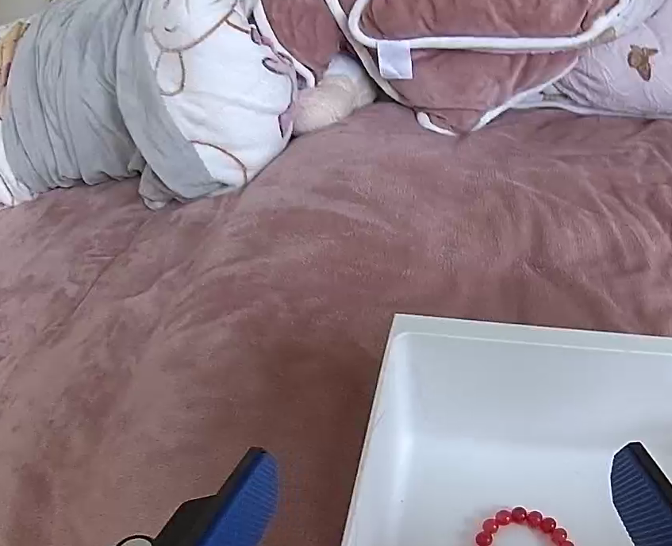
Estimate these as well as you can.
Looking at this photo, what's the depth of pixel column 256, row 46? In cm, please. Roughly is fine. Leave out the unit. 57
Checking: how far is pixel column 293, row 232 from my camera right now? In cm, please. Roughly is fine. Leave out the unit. 48
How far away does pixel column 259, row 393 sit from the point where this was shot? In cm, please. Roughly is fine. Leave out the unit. 33
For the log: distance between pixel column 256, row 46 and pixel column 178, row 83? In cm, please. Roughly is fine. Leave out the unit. 11
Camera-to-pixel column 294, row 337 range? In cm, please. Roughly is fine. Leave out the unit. 37
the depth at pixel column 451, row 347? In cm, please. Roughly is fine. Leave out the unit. 25
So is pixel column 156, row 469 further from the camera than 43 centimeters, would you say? no
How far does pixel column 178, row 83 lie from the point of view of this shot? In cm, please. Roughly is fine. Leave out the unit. 58
